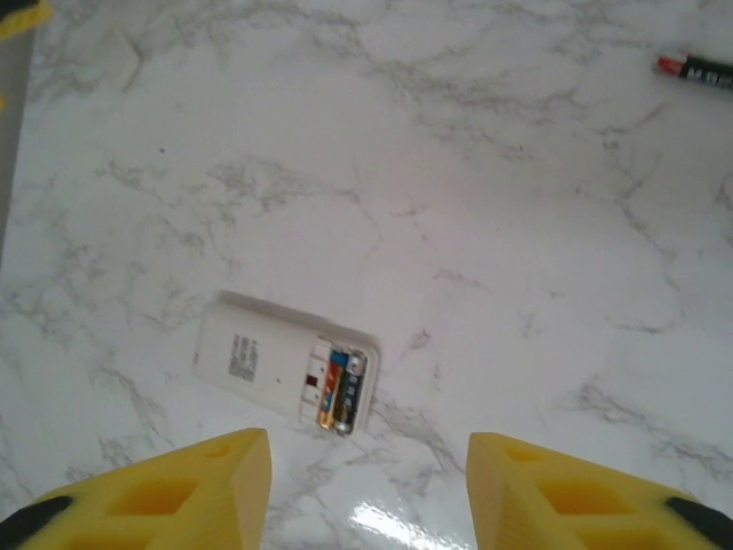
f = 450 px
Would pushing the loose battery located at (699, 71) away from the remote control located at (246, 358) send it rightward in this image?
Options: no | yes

yes

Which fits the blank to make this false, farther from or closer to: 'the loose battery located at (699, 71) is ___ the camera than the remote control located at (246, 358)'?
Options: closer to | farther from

farther from

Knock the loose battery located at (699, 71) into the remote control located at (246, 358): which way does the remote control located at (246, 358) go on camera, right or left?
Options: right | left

left

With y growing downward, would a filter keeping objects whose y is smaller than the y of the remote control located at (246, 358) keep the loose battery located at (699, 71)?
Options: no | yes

yes

